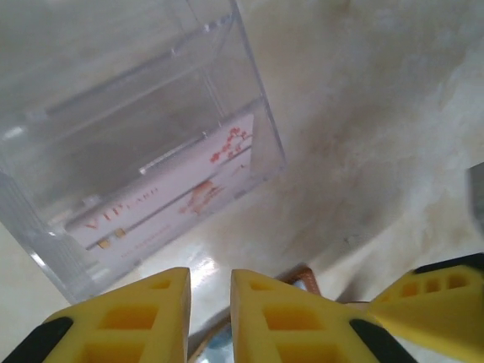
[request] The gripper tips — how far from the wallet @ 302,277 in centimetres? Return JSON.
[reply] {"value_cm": 13.6}
